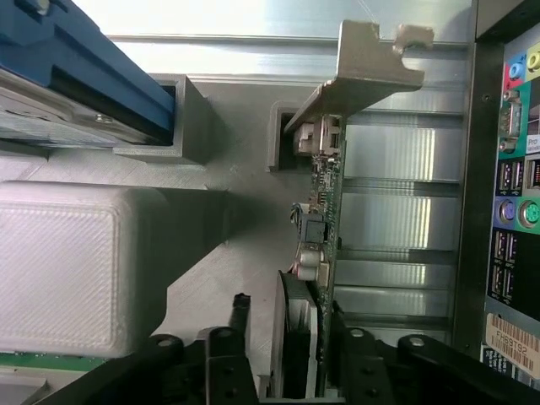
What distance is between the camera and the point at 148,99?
0.130m

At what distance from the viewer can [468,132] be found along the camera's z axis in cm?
17.6

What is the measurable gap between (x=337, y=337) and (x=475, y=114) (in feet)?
0.463

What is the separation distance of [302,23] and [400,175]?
0.105 metres

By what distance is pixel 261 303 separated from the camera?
0.193 m

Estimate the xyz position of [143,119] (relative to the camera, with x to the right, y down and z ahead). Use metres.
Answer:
(-0.049, -0.034, 0.127)

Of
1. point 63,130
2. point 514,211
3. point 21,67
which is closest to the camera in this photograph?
point 21,67

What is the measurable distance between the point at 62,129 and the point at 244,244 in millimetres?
105

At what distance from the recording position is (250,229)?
0.191 metres

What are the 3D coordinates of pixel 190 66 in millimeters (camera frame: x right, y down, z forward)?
(-47, -83, 196)

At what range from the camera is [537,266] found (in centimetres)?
14.4

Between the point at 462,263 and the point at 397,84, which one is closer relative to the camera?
the point at 397,84

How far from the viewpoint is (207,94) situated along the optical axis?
0.191m

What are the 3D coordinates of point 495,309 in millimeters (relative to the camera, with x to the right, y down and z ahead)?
(117, 53, 170)

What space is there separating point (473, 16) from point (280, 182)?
13.8cm

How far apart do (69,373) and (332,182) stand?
0.195m

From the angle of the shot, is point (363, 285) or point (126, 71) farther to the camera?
point (363, 285)

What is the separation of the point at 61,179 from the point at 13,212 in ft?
0.536

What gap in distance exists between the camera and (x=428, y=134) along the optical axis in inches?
7.52

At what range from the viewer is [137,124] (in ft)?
0.410

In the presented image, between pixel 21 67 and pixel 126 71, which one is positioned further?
pixel 126 71

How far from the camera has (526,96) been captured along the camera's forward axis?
0.156 metres

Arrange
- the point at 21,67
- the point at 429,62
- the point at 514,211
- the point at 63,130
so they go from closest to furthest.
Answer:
the point at 21,67, the point at 63,130, the point at 514,211, the point at 429,62
